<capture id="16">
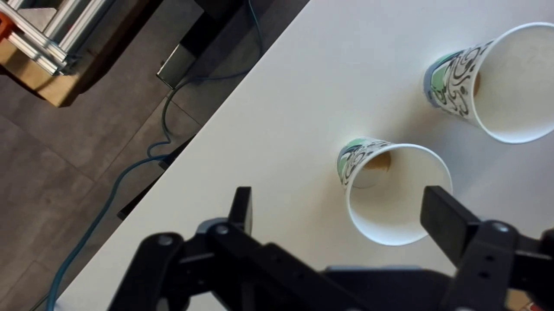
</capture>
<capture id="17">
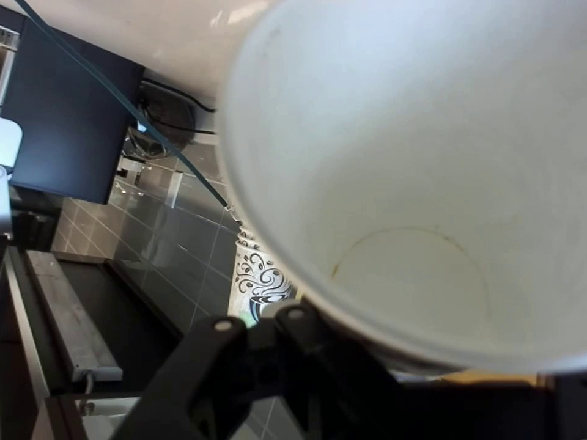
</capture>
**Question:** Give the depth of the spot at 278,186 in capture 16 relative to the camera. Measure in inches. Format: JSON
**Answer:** {"value_in": 14.9}

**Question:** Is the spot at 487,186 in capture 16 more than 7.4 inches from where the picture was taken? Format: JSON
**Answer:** {"value": true}

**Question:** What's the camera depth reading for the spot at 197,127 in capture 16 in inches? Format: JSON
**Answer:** {"value_in": 48.8}

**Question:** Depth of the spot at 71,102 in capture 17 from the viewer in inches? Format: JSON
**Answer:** {"value_in": 43.2}

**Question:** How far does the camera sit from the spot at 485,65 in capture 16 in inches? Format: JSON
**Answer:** {"value_in": 12.7}

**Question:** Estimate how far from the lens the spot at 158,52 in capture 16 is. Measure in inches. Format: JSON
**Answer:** {"value_in": 46.4}

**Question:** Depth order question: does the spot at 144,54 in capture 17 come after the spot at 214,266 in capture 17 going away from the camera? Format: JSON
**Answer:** {"value": false}

